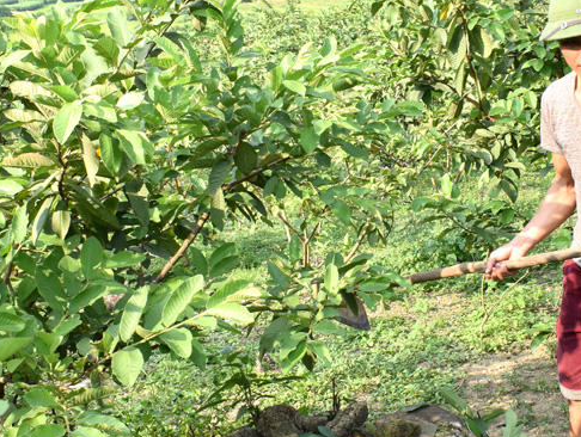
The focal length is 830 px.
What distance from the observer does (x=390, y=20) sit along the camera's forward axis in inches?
170

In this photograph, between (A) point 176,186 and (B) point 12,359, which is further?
(A) point 176,186

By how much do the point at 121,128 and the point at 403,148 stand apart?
9.13 ft

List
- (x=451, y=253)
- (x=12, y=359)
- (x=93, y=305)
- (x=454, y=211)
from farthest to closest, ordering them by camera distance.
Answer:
(x=451, y=253) → (x=454, y=211) → (x=93, y=305) → (x=12, y=359)

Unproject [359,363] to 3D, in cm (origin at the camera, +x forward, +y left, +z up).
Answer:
(468, -39, -81)

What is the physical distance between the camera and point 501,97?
4.18 metres

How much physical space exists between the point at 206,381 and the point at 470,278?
2.12 m

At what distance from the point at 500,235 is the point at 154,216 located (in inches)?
62.1

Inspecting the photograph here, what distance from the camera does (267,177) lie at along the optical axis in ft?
8.25

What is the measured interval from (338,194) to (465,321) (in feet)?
9.36

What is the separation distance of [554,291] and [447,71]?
1799mm

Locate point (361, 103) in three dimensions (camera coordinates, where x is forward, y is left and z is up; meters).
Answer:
(2.42, -0.21, 0.34)

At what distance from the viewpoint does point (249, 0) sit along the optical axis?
24.8 meters

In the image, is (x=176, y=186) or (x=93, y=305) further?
(x=176, y=186)

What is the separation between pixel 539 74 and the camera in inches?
161

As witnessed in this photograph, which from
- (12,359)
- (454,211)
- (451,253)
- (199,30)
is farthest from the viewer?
(451,253)

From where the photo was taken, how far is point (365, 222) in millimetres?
3395

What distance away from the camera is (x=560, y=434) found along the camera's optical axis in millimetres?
3579

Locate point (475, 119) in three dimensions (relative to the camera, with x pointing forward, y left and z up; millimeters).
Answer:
(4116, -933, 499)

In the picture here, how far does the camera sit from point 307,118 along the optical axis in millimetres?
2266

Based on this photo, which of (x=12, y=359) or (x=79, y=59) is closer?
(x=12, y=359)

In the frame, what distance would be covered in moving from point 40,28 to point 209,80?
0.45 metres

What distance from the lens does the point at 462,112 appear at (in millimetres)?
4237
